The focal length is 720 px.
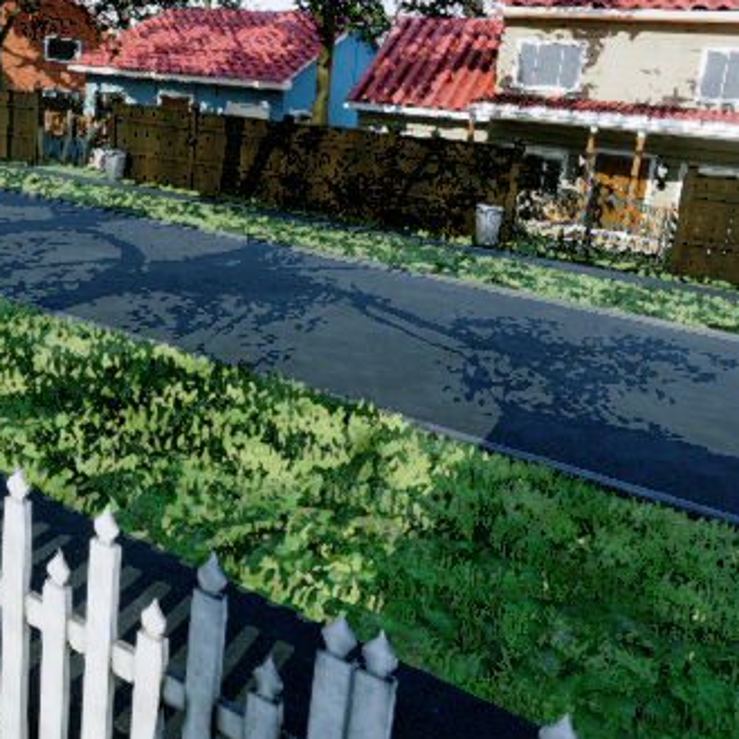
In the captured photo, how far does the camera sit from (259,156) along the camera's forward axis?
2025 cm

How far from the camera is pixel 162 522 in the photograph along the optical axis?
14.0 ft

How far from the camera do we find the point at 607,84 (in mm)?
19139

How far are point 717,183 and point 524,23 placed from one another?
8.10m

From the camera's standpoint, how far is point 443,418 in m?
6.76

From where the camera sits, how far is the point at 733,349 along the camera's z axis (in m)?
10.7

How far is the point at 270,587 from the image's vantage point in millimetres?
3842

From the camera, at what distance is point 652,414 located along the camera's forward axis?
749cm

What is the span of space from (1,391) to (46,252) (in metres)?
6.53

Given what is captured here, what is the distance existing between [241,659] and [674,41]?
780 inches

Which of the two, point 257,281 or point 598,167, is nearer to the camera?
point 257,281

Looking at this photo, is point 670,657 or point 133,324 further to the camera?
point 133,324

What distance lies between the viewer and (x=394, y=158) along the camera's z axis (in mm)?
18388

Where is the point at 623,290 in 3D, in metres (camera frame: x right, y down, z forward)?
(4.89, -1.58, 13.80)

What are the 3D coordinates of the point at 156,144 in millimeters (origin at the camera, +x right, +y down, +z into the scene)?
(-6735, -7151, 21904)

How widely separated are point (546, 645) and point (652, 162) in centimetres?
1825

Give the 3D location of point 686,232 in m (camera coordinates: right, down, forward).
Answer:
(7.00, -3.10, 15.67)

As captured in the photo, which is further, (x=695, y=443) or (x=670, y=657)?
(x=695, y=443)

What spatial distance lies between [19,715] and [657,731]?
2.50m

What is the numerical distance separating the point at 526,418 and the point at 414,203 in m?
12.5

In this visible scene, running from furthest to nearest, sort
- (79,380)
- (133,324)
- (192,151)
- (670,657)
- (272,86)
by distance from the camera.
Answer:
(272,86) → (192,151) → (133,324) → (79,380) → (670,657)

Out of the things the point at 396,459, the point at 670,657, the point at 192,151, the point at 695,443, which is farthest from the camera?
the point at 192,151

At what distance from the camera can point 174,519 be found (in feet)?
14.4
